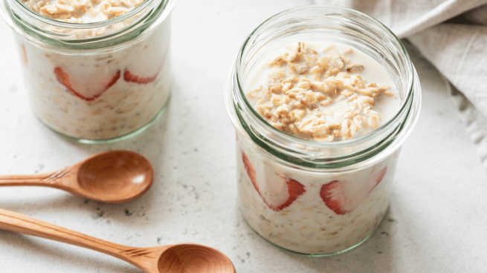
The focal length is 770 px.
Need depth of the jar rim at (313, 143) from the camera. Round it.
33 centimetres
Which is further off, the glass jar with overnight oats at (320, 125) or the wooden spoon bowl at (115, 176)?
the wooden spoon bowl
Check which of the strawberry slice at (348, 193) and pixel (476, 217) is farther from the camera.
pixel (476, 217)
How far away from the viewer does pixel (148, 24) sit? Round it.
40 centimetres
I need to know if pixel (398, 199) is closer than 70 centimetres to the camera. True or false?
true
